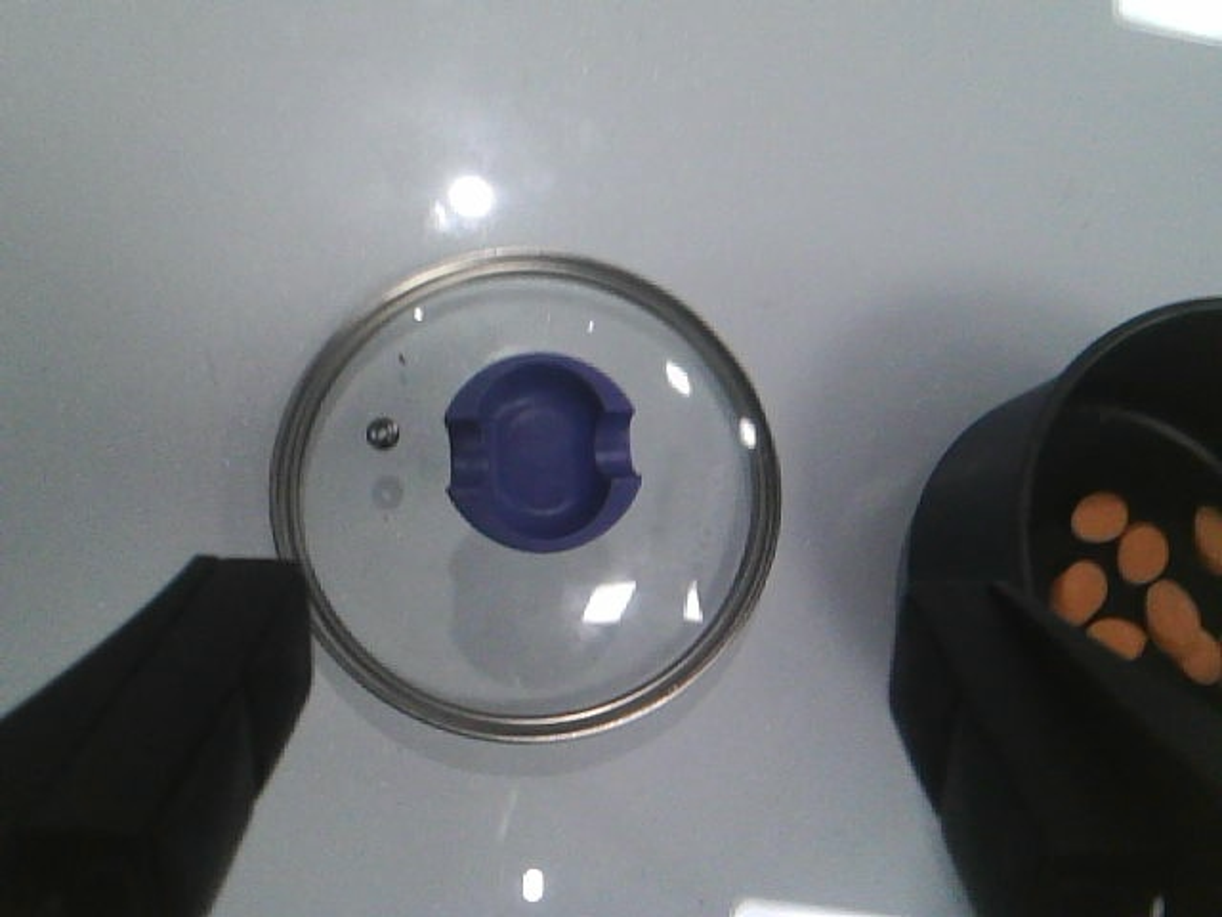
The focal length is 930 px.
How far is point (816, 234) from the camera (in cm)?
37.0
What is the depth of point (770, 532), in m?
0.332
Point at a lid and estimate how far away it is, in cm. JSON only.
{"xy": [527, 478], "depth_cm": 27.6}
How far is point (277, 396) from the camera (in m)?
0.323
